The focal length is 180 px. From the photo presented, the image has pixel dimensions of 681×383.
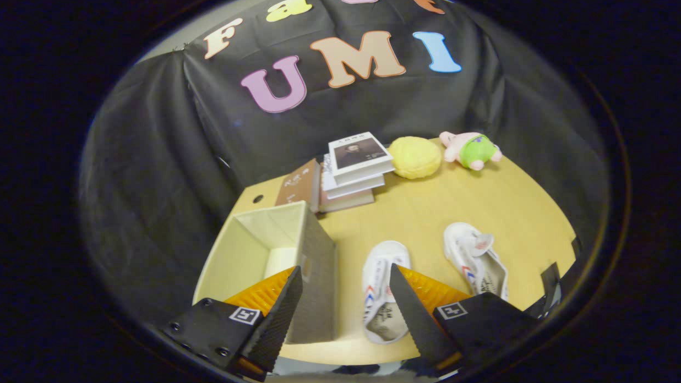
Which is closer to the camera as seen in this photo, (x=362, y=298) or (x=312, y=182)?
(x=362, y=298)

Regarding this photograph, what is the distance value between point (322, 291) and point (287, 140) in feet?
2.81

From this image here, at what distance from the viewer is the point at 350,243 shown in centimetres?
40.5

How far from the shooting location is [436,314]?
0.192 ft

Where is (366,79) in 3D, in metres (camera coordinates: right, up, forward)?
(0.113, 0.587, 0.665)

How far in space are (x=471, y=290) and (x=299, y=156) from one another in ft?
3.21

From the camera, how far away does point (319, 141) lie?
0.90m

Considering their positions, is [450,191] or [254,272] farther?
[450,191]

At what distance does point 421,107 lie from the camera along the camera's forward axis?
716 millimetres

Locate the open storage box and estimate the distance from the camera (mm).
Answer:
(276, 253), 417 mm

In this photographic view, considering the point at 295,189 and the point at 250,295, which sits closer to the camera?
the point at 250,295

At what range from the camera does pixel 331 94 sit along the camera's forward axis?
0.73 m

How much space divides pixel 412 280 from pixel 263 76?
1.02 metres

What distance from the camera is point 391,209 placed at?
46.0cm

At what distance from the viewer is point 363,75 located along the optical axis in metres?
0.65

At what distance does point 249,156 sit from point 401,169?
0.86 m

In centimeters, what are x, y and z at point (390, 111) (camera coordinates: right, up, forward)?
(23.3, 44.0, 76.0)

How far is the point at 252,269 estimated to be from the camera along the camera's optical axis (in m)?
0.36
